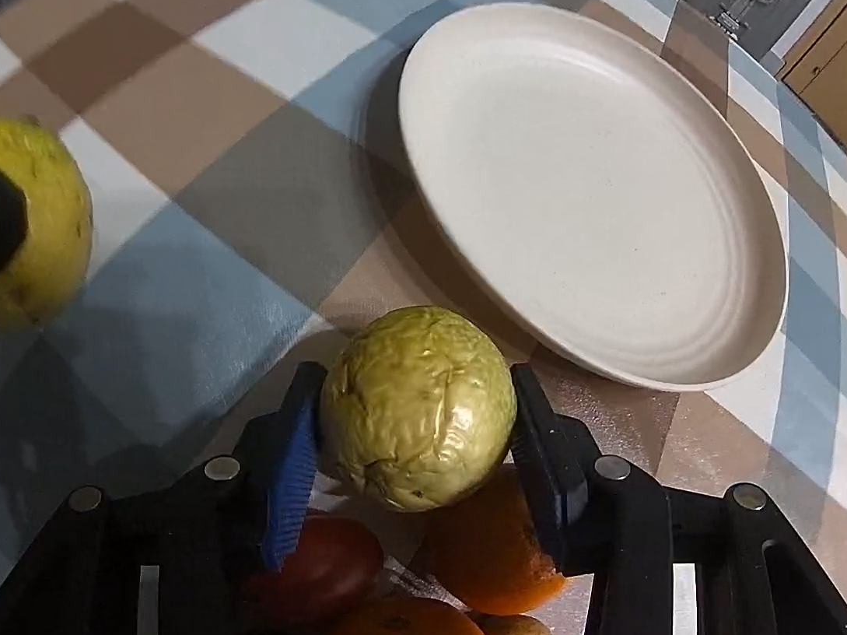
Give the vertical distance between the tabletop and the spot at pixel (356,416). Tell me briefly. Measured up from the tabletop, the spot at pixel (356,416) is at 1.9 inches.
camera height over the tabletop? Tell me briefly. The camera is 5.6 inches above the tabletop.
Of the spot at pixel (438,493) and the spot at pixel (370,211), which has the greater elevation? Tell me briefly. The one that's higher is the spot at pixel (438,493).
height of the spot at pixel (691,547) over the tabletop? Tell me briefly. Measured up from the tabletop, the spot at pixel (691,547) is at 3.2 inches.
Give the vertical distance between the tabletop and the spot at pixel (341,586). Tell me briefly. Measured up from the tabletop, the spot at pixel (341,586) is at 1.0 inches.
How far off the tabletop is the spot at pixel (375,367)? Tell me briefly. The spot at pixel (375,367) is 1.9 inches above the tabletop.
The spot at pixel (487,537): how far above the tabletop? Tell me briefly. The spot at pixel (487,537) is 1.3 inches above the tabletop.
